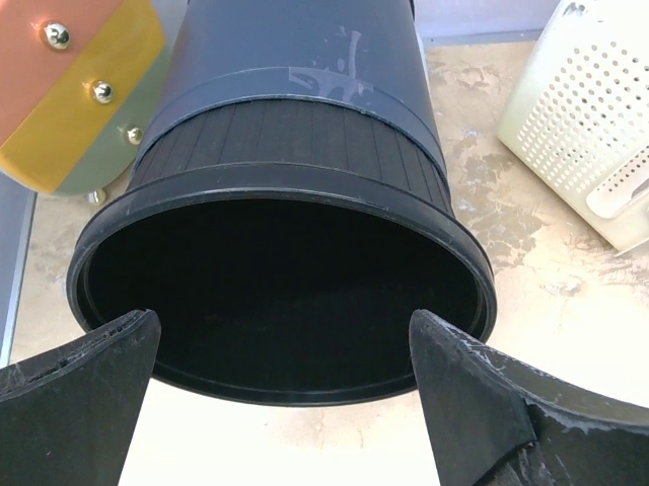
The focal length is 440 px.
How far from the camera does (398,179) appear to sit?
183 mm

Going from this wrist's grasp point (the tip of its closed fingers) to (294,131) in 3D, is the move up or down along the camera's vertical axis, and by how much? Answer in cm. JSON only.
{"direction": "up", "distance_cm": 7.2}

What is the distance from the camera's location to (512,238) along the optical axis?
20.44 inches

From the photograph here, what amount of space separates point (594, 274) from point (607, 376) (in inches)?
4.36

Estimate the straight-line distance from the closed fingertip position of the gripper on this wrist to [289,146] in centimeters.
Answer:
6.8

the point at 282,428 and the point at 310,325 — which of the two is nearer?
the point at 310,325

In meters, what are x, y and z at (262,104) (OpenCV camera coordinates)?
(-0.028, -0.061, 0.191)

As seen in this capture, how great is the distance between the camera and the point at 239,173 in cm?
16.2

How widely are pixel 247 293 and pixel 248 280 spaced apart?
0.010m

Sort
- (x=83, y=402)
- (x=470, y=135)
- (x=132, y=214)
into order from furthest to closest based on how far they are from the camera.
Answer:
(x=470, y=135) > (x=132, y=214) > (x=83, y=402)

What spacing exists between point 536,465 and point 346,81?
18.3 centimetres

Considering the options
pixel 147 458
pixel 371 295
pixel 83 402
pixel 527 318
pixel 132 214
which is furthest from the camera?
pixel 527 318

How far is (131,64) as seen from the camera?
1.465 feet

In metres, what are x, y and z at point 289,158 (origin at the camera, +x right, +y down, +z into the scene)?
(-0.014, -0.032, 0.167)

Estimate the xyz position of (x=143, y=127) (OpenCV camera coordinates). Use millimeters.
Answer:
(-214, -137, 505)

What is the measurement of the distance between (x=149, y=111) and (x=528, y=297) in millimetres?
485

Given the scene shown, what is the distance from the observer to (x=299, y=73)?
20.5 centimetres

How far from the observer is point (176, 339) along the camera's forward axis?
32.5 centimetres

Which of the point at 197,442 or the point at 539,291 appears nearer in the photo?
the point at 197,442

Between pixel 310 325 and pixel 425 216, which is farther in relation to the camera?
pixel 310 325

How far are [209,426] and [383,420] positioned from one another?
0.183 m

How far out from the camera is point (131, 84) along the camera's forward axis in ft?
1.502

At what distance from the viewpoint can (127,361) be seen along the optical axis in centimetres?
11.8

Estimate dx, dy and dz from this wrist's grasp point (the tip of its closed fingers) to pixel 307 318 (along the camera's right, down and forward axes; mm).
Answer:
(0, 37, 214)

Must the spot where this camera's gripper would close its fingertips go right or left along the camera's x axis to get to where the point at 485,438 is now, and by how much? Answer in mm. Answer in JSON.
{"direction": "right", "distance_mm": 47}

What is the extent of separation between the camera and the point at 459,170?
0.548 meters

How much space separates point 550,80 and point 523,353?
0.914 feet
